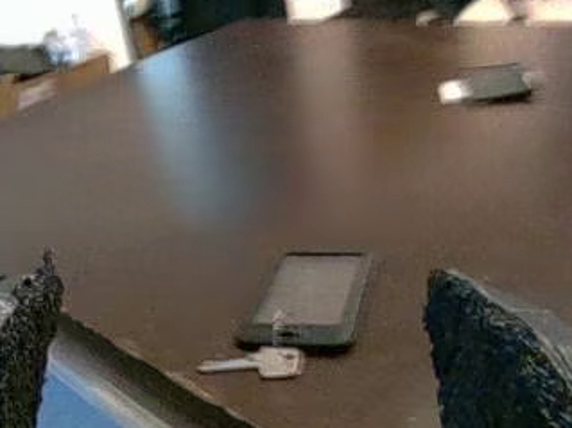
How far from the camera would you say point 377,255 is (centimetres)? By my estimate, point 377,255 is 45.0 centimetres from the camera.
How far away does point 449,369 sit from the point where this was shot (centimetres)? In this image, the depth of point 449,369 is roughly 11.0 centimetres.
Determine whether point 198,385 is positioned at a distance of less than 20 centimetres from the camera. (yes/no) no
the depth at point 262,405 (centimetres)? Measured from the camera, point 262,405 is 33.8 centimetres away.
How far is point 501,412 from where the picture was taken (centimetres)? Point 501,412 lies at roughly 9.1 centimetres from the camera.
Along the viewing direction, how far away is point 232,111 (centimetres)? Relative to the camera, point 232,111 sits at a depth of 82.8 centimetres.
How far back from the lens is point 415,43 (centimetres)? The estimated depth of point 415,43 from the camera is 91.6 centimetres.
